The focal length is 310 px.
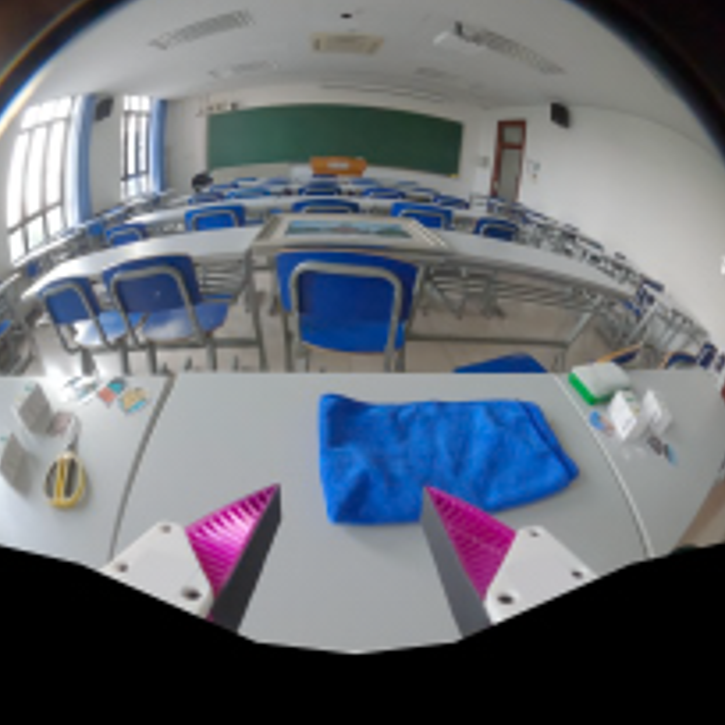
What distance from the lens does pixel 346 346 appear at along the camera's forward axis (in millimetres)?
1028

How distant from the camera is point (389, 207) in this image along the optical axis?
5.773 ft

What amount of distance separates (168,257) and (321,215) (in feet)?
2.281

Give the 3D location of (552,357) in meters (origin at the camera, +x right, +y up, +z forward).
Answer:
(1.387, 0.049, 1.964)

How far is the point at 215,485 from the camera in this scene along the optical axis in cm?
26.4

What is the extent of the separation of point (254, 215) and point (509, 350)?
1905mm

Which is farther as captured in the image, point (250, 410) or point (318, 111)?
point (318, 111)

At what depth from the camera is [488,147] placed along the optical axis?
207.80 inches

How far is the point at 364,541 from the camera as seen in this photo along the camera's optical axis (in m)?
0.237

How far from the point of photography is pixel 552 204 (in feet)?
12.889

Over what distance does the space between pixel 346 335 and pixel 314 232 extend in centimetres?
36.9

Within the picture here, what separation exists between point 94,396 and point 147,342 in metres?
0.839

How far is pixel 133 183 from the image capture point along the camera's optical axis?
4.224 metres

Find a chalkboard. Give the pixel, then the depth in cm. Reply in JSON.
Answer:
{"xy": [332, 136], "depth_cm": 506.4}

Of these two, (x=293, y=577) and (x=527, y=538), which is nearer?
(x=527, y=538)

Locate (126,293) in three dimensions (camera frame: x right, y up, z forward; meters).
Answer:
(-0.787, 0.240, 0.795)

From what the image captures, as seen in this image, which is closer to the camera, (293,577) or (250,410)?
(293,577)

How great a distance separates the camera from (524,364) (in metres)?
1.066

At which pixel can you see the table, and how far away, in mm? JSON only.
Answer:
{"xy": [172, 456], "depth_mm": 281}
